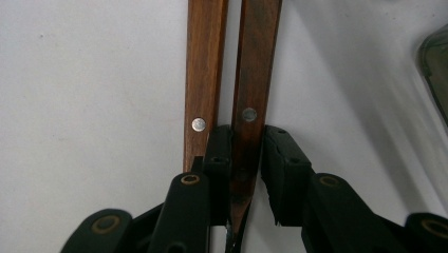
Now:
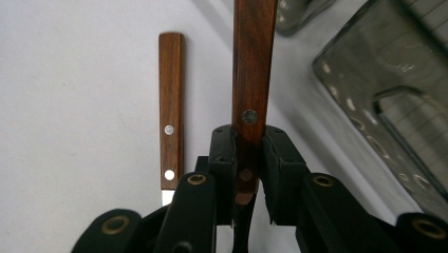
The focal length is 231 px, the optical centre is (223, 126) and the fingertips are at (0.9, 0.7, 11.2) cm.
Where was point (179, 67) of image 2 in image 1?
[219, 32]
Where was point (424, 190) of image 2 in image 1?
out of view
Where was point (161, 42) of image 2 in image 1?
out of view
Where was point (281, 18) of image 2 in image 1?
out of view
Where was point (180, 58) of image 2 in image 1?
[222, 16]
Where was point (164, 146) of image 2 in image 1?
[190, 145]
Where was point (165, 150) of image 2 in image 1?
[191, 151]
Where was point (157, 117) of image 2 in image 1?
[182, 105]
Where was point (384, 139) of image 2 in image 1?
out of view
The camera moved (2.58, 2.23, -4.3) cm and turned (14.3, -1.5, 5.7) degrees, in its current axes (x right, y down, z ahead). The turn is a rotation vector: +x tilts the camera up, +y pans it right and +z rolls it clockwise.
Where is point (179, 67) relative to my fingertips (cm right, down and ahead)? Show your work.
Same point in image 1: (219, 32)
Lens distortion: small
Without the rotation = (219, 32) rotated by (-14.3, 1.5, -5.7) degrees = (219, 95)
Shift in x = 219 - 179 = 40 px
Pixels from centre = 219 - 223 = -4 px
Depth = (focal length × move right - pixels from centre × move ahead) / shift = (231 × 2.58 - (-4) × (-4.3)) / 40 = (595.98 - 17.2) / 40 = 578.78 / 40 = 14.5 cm
Right of the camera = (x - centre x) × depth / focal length = (179 - 223) × 14.5 / 231 = -2.8 cm
Down from the camera = (y - centre y) × depth / focal length = (67 - 126) × 14.5 / 231 = -3.7 cm
Offset = (right, down, depth) - fingertips = (-2.8, -3.7, 14.5) - (0.9, 0.7, 11.2) = (-3.7, -4.4, 3.3) cm
Would the fingertips close on that exact spot? no
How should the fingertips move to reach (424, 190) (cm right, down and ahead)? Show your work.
Same point in image 1: out of view, so can't triangulate
Depth ≈ 11.9 cm
Right of the camera = (x - centre x) × depth / focal length = (424 - 223) × 11.9 / 231 = 10.4 cm
Down from the camera = (y - centre y) × depth / focal length = (190 - 126) × 11.9 / 231 = 3.3 cm
Offset = (right, down, depth) - fingertips = (10.4, 3.3, 11.9) - (0.9, 0.7, 11.2) = (9.5, 2.6, 0.7) cm
Would the fingertips close on that exact spot? no
